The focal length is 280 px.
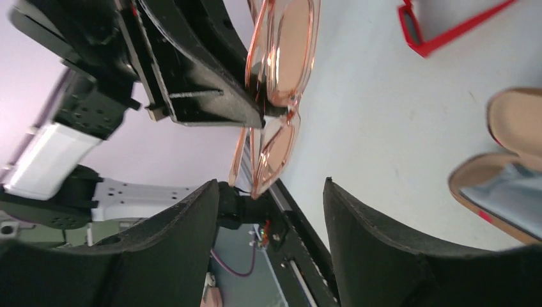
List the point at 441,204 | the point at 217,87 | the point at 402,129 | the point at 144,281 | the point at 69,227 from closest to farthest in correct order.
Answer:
the point at 144,281 < the point at 217,87 < the point at 441,204 < the point at 402,129 < the point at 69,227

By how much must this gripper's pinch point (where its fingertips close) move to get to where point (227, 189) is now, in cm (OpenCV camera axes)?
(-9.4, 5.8, 42.4)

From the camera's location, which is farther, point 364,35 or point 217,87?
point 364,35

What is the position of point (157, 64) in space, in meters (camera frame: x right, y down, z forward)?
(-0.081, -0.063, 0.193)

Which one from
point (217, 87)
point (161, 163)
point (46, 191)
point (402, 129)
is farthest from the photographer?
point (161, 163)

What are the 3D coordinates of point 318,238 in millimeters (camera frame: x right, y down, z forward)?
(76, 141, 460)

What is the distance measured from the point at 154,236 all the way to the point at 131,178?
2.735ft

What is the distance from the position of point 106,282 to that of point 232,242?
29.84 inches

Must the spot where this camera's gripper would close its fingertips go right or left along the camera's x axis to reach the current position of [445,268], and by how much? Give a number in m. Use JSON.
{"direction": "right", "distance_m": 0.030}

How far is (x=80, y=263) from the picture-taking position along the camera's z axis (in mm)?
43

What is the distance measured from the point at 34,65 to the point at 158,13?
627 mm

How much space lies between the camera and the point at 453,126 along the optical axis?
28.0cm

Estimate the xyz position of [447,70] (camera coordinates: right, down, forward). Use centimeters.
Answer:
(18.7, -8.9, 29.2)

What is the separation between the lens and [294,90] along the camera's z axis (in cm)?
16.1

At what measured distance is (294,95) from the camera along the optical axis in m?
0.163

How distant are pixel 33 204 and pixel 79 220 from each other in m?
0.065

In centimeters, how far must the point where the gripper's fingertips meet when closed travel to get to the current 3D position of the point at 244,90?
6.4

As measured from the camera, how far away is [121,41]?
239 mm

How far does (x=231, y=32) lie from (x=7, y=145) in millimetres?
753

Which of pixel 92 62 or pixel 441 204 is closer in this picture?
pixel 92 62

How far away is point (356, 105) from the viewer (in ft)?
1.354

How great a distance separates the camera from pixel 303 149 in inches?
21.07

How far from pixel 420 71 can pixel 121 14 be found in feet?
1.010

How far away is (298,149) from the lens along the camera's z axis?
0.552 m

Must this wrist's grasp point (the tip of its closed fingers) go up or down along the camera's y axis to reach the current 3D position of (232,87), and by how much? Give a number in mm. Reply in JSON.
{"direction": "up", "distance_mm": 59}

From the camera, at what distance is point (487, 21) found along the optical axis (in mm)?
263

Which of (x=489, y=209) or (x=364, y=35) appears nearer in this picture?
(x=489, y=209)
